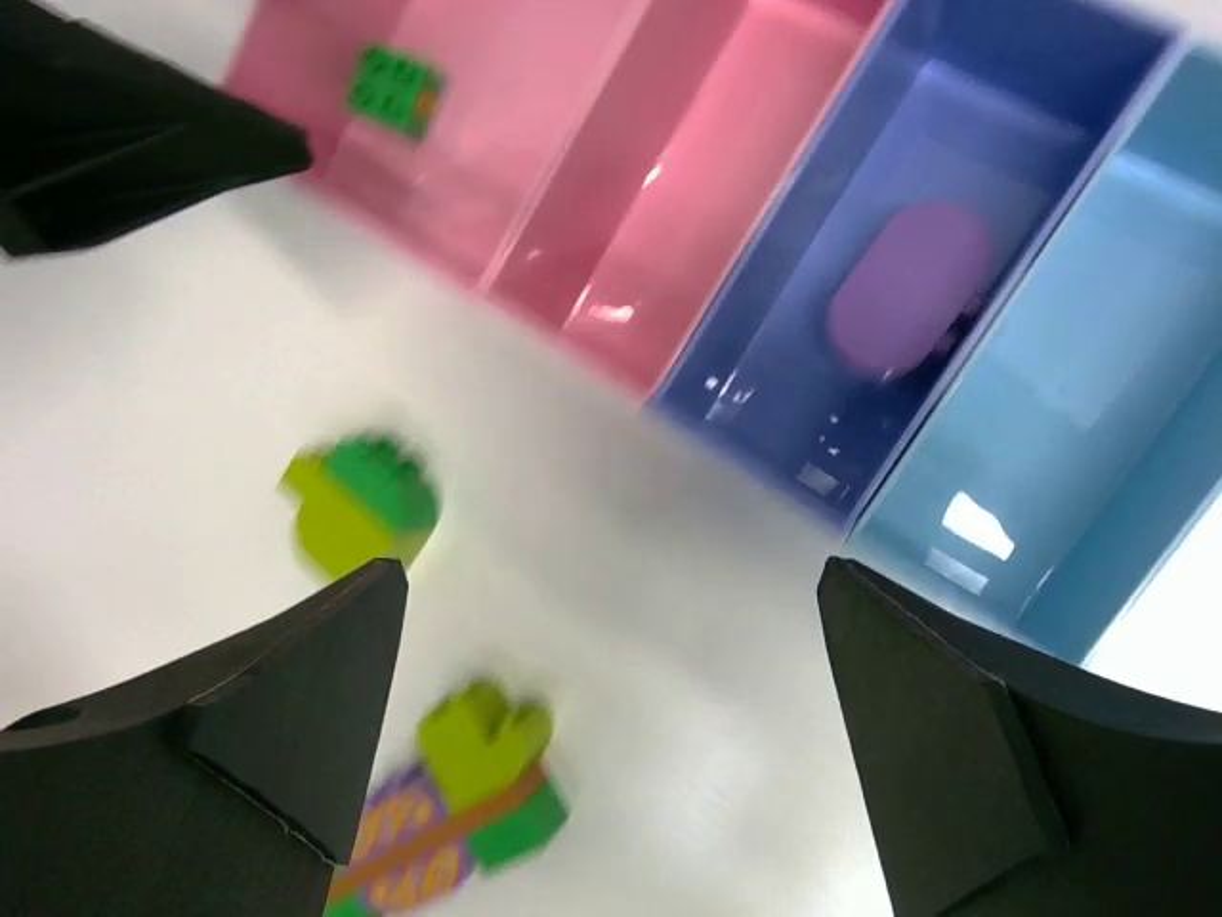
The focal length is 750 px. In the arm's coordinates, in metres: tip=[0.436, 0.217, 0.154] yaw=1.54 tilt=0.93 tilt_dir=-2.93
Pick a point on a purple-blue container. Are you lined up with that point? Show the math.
Purple-blue container: pixel (982, 109)
Spot straight below the gripper: (738, 535)
Error right in the picture ~ 0.095 m
Error up in the picture ~ 0.158 m
Picture right, in the arm's axes = (cos(yaw), sin(yaw)) = (cos(1.54), sin(1.54)) = (0.031, 1.000)
Picture up, in the arm's axes = (-sin(yaw), cos(yaw)) = (-1.000, 0.031)
Move = error right * picture right + error up * picture up = 0.095 * (0.031, 1.000) + 0.158 * (-1.000, 0.031) = (-0.155, 0.100) m
Target = tip + move = (0.436, 0.217) + (-0.155, 0.100) = (0.281, 0.317) m
Length of the move = sqrt((-0.155)**2 + 0.100**2) = 0.184 m
Lined up (within 0.02 m)? 0.184 >= 0.02, so no
